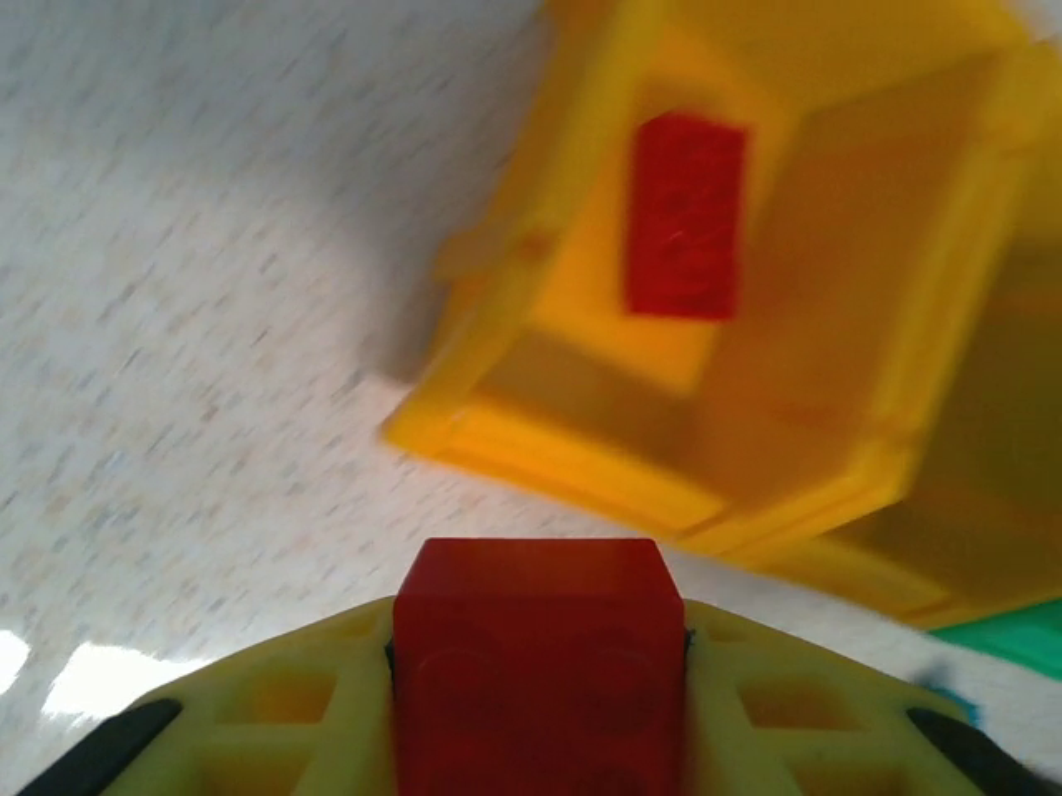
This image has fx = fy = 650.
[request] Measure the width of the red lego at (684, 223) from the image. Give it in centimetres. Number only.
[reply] 3.7
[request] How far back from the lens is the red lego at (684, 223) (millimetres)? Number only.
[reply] 212
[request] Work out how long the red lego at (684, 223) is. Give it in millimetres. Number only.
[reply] 63
